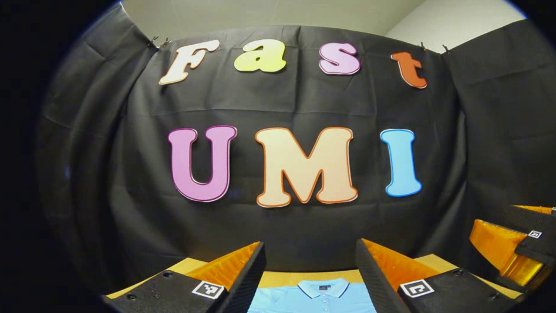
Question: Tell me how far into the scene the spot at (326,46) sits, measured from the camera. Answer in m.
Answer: 0.761

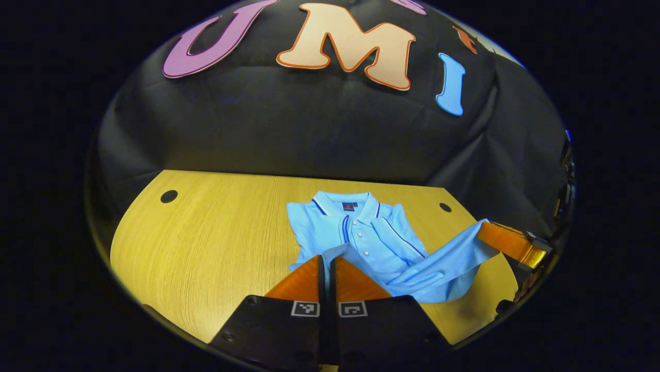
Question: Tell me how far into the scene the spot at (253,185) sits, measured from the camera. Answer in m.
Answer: 0.370

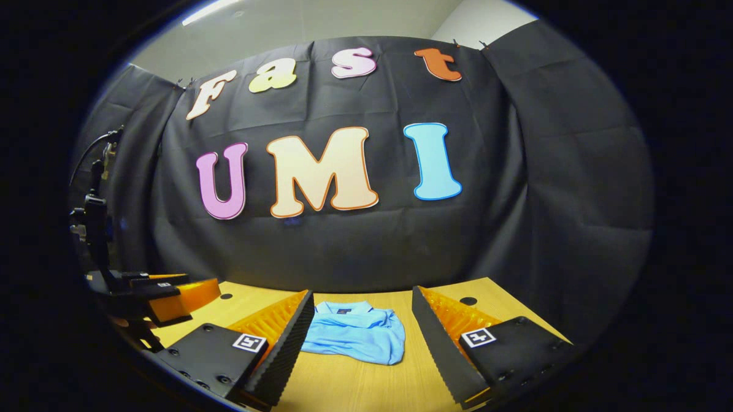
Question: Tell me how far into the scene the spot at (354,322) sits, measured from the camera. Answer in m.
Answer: 0.424

